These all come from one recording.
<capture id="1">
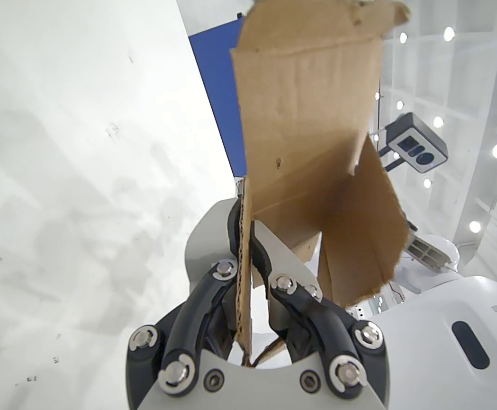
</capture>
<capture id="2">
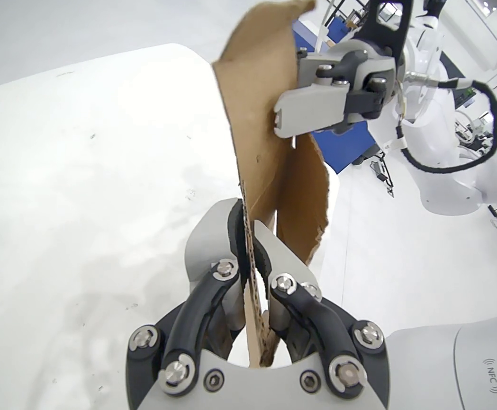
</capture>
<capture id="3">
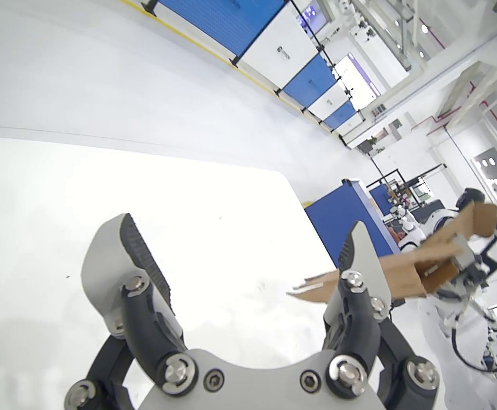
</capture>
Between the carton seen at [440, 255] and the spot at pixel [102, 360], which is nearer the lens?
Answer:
the spot at pixel [102, 360]
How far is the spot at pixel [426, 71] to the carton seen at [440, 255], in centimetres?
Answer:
700.6cm
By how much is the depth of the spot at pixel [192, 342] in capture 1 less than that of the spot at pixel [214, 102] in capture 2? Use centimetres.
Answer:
50.0cm
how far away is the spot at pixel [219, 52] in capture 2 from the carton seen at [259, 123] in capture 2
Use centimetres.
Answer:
276.3cm
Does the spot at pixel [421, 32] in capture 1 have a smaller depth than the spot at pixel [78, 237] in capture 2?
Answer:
nope
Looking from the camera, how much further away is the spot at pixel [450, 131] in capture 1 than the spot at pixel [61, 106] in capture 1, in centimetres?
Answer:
485.3cm
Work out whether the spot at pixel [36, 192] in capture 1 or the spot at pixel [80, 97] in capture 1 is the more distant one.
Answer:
the spot at pixel [80, 97] in capture 1
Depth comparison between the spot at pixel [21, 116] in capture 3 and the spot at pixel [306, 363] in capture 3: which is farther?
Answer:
the spot at pixel [21, 116] in capture 3
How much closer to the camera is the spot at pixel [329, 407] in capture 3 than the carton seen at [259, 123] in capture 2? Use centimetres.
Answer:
6.8cm
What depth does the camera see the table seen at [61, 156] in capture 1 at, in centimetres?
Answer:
21.7cm
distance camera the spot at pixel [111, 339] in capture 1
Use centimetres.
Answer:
22.2cm
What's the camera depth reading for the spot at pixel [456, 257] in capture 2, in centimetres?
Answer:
300.4cm
